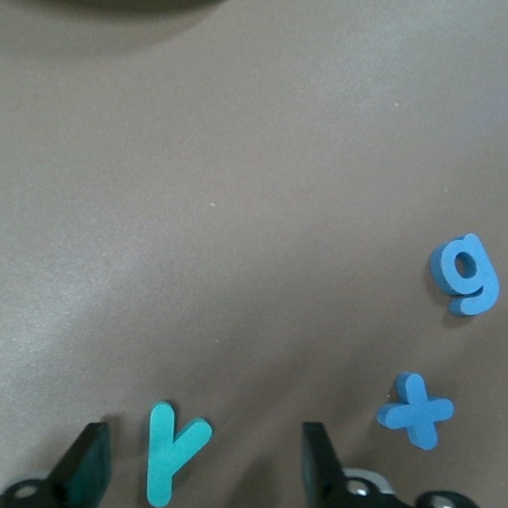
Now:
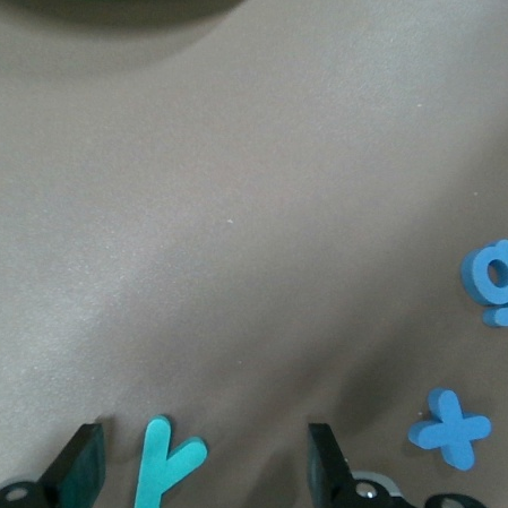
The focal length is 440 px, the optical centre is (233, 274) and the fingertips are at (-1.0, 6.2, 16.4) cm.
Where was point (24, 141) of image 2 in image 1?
[11, 116]
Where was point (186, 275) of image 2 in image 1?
[167, 255]
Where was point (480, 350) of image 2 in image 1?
[446, 337]
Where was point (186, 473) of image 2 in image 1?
[194, 452]
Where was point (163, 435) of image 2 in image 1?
[167, 419]
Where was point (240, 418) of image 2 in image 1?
[232, 409]
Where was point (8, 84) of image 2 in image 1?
out of view
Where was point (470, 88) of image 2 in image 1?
[444, 91]
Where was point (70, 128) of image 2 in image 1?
[58, 106]
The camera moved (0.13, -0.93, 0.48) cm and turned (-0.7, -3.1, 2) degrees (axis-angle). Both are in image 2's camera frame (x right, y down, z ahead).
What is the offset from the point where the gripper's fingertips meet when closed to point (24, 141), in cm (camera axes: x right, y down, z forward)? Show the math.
Same point in image 1: (11, 116)
Lens distortion: small
Corrected for the turn = (11, 116) rotated by (0.7, 3.1, -2) degrees = (34, 121)
Disparity in y = 121 − 141 = -20 px
Pixels from centre = 121 − 274 = -153 px
Depth = (focal length × move down − pixels from centre × move ahead) ÷ disparity = (440 × (-0.93) − (-153) × 0.48) ÷ (-20) = (-409.2 − (-73.44)) ÷ (-20) = -335.76 ÷ (-20) = 16.8 cm
Right of the camera = (x − centre x) × depth ÷ focal length = (24 − 233) × 16.8 ÷ 440 = -8.0 cm
Down from the camera = (y − centre y) × depth ÷ focal length = (141 − 274) × 16.8 ÷ 440 = -5.1 cm
Offset = (right, down, depth) − fingertips = (-8.0, -5.1, 16.8) − (-1.0, 6.2, 16.4) = (-7.0, -11.3, 0.4) cm
Between the fingers? no
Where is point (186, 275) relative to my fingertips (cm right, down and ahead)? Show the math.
Same point in image 1: (167, 255)
Lens distortion: small
Corrected for the turn = (167, 255) rotated by (0.7, 3.1, -2) degrees = (190, 252)
Disparity in y = 252 − 275 = -23 px
Pixels from centre = 252 − 274 = -22 px
Depth = (focal length × move down − pixels from centre × move ahead) ÷ disparity = (440 × (-0.93) − (-22) × 0.48) ÷ (-23) = (-409.2 − (-10.56)) ÷ (-23) = -398.64 ÷ (-23) = 17.3 cm
Right of the camera = (x − centre x) × depth ÷ focal length = (186 − 233) × 17.3 ÷ 440 = -1.8 cm
Down from the camera = (y − centre y) × depth ÷ focal length = (275 − 274) × 17.3 ÷ 440 = 0.0 cm
Offset = (right, down, depth) − fingertips = (-1.8, 0.0, 17.3) − (-1.0, 6.2, 16.4) = (-0.8, -6.2, 0.9) cm
Between the fingers? no
